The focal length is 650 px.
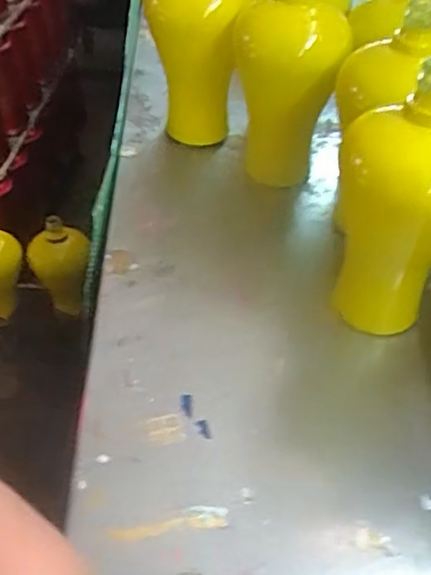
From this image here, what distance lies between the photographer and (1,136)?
1.25 meters

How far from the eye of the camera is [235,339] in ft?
1.71

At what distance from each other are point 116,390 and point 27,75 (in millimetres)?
1018

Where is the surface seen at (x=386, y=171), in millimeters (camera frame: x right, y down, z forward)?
(116, -79, 434)

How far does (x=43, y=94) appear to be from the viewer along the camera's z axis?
1353mm

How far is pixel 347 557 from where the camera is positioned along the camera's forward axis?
38.6cm

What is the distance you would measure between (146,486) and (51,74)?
1.18 m

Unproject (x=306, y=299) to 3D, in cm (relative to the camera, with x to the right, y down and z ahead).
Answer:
(7.8, 1.0, 55.1)

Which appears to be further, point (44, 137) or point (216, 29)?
point (44, 137)

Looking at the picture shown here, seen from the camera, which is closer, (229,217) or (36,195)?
(229,217)

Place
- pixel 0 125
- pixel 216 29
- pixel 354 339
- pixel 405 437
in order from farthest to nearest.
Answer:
pixel 0 125, pixel 216 29, pixel 354 339, pixel 405 437

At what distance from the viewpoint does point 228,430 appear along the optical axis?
450mm

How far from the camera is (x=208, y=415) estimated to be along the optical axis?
458 millimetres

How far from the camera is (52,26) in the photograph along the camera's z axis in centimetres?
148.0

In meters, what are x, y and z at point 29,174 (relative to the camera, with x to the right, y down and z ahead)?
(-0.465, -0.283, 1.631)

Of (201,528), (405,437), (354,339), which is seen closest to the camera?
(201,528)

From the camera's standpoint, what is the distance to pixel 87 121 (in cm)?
168.2

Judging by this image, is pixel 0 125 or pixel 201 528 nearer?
pixel 201 528

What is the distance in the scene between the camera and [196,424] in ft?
1.48

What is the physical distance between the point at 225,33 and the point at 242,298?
0.26 meters

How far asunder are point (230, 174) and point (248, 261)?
14.5 centimetres

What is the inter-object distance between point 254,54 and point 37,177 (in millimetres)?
1162

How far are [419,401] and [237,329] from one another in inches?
6.01
